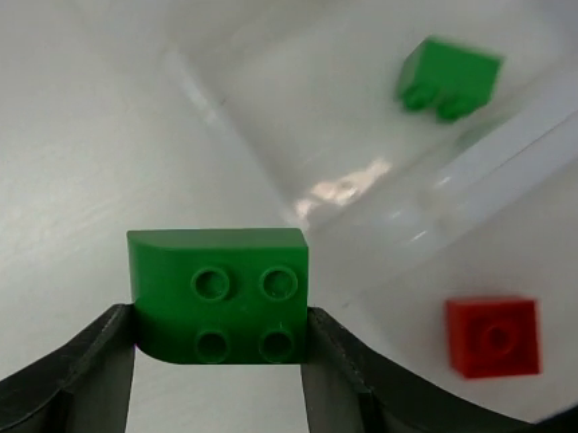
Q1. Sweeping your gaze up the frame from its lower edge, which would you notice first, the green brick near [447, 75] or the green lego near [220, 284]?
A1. The green lego

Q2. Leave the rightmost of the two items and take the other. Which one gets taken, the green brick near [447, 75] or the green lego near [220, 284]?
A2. The green lego

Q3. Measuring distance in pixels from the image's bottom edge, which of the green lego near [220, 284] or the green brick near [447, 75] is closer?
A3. The green lego

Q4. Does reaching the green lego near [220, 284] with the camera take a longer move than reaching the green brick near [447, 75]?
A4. No

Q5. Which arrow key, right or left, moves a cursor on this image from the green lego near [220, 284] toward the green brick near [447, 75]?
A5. Right

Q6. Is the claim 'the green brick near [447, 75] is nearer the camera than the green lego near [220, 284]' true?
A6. No

